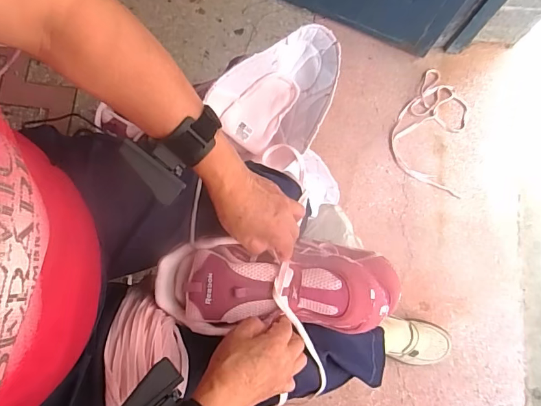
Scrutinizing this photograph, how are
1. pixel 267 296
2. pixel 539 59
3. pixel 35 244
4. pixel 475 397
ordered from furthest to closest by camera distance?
1. pixel 539 59
2. pixel 475 397
3. pixel 267 296
4. pixel 35 244

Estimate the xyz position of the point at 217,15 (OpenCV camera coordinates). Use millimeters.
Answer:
(-132, -463, 1035)

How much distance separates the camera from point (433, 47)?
106.9cm

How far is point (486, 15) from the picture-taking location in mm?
960

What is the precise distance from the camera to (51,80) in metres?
0.98

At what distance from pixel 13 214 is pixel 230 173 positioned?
194mm

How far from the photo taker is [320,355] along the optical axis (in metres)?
0.51

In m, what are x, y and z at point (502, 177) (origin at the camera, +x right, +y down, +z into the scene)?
(0.561, -0.062, 1.050)

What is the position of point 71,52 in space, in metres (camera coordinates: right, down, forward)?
(-0.149, -0.113, 0.309)

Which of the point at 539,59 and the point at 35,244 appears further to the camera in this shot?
the point at 539,59

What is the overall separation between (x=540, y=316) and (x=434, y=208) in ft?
1.18

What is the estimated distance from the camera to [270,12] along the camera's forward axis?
3.400 feet

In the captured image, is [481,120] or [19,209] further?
[481,120]

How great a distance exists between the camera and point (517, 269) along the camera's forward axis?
995 mm

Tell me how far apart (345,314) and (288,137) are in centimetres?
29.6

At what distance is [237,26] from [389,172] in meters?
0.51

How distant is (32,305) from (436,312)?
865 mm

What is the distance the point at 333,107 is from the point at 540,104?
566mm

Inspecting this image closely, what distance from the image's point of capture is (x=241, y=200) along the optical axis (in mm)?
395

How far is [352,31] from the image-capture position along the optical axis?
104.7 cm

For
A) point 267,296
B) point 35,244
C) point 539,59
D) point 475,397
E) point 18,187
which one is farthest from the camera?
point 539,59

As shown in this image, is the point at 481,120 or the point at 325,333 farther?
the point at 481,120

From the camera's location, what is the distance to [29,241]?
0.845 feet
